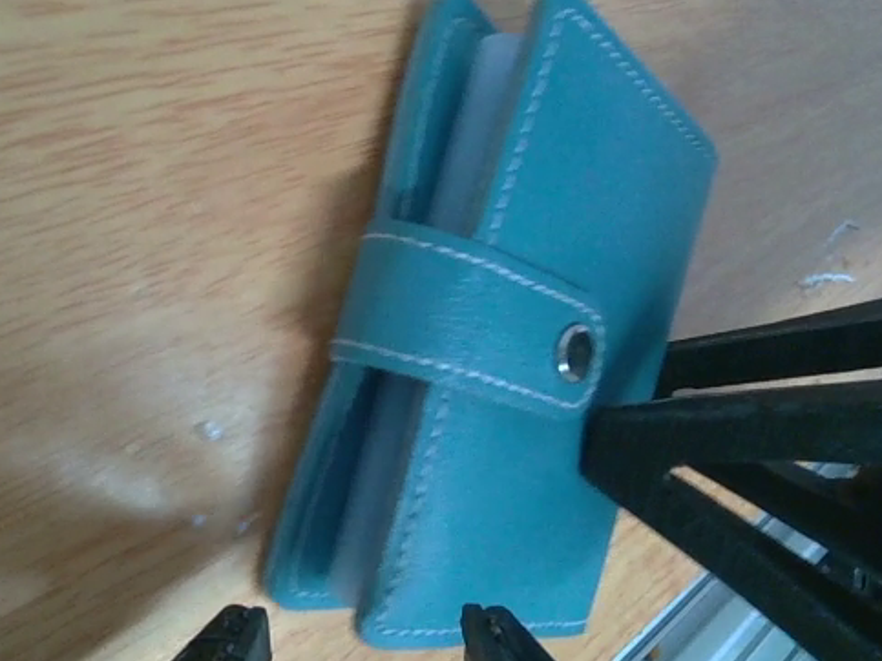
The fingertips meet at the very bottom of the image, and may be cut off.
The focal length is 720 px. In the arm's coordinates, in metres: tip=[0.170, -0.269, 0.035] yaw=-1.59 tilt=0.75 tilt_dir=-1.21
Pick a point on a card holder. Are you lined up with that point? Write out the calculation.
Card holder: pixel (532, 232)
Spot straight below the gripper: (264, 580)
Gap right in the image: about 0.037 m
Gap up in the image: about 0.055 m
Image right, in the arm's axes = (cos(yaw), sin(yaw)) = (cos(-1.59), sin(-1.59)) = (-0.019, -1.000)
Image up, in the arm's axes = (-sin(yaw), cos(yaw)) = (1.000, -0.019)
Move = gap right * image right + gap up * image up = 0.037 * (-0.019, -1.000) + 0.055 * (1.000, -0.019) = (0.054, -0.038) m
Goal = tip + move = (0.170, -0.269) + (0.054, -0.038) = (0.224, -0.307) m
Length of the move = sqrt(0.054^2 + (-0.038)^2) = 0.066 m
Lined up (within 0.02 m)? 0.066 >= 0.02, so no
